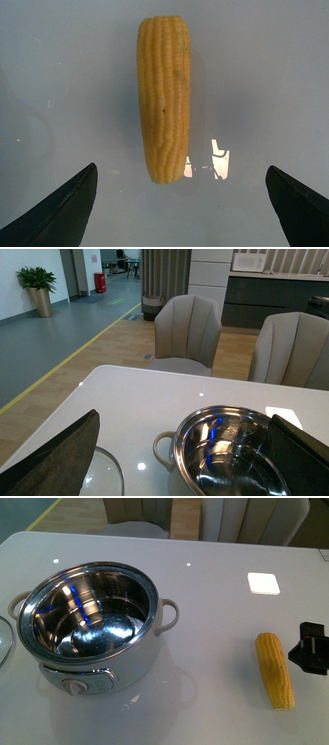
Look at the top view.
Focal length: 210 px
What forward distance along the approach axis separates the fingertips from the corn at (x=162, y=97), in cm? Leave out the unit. 8.6
